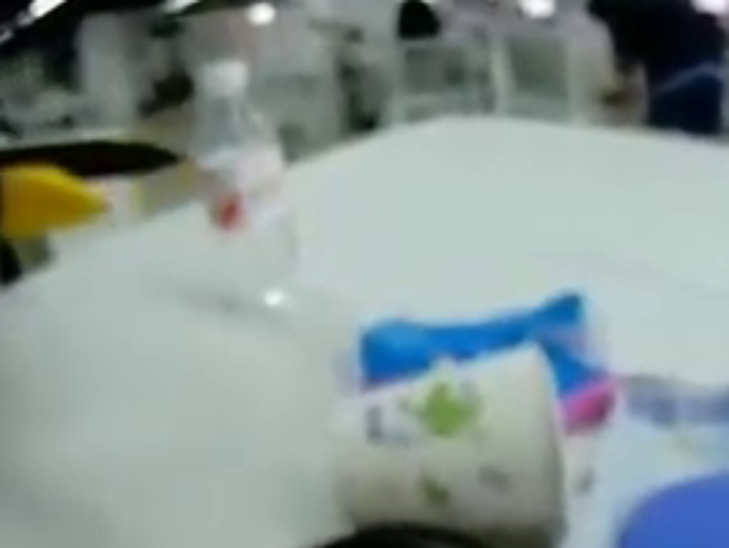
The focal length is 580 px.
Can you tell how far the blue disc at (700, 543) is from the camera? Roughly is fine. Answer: Roughly 18 cm.
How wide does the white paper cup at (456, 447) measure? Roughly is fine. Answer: 8 cm wide.
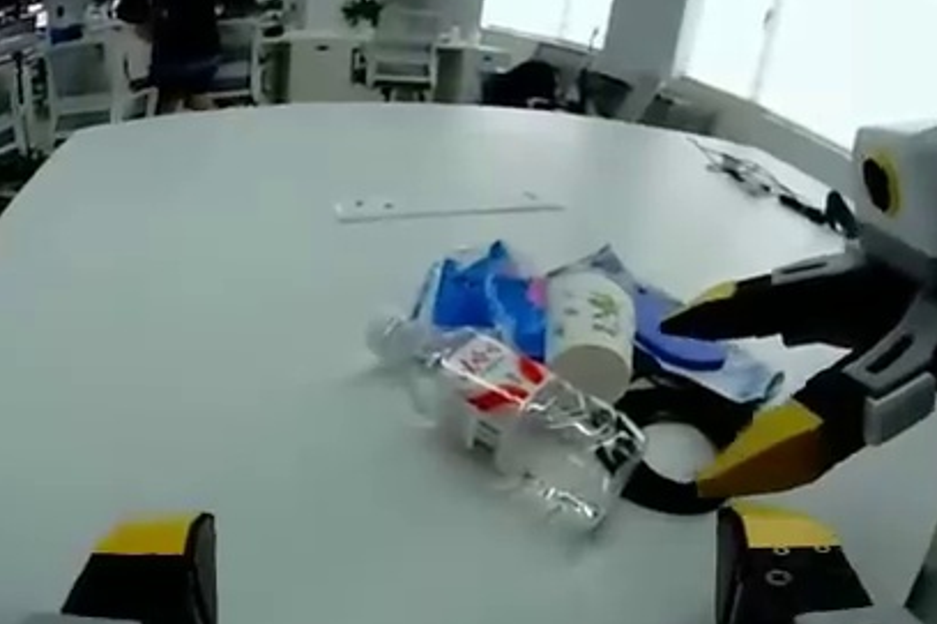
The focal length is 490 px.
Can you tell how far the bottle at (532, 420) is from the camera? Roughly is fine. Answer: Roughly 24 cm.
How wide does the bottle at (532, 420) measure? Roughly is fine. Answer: 6 cm wide.
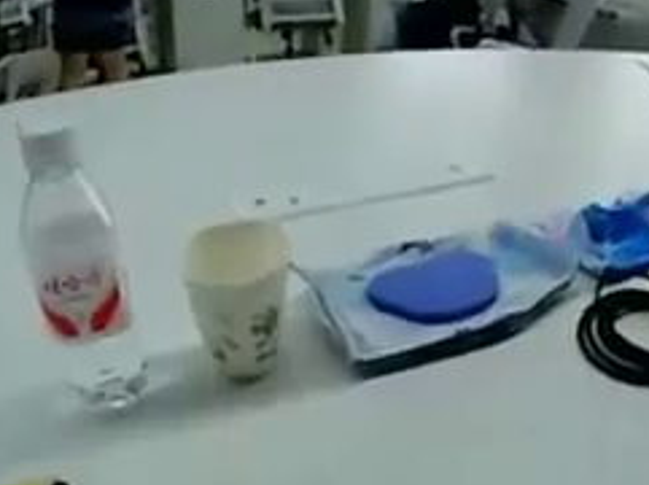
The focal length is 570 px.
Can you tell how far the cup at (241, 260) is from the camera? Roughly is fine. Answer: Roughly 36 cm.
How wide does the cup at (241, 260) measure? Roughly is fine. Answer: 5 cm wide.
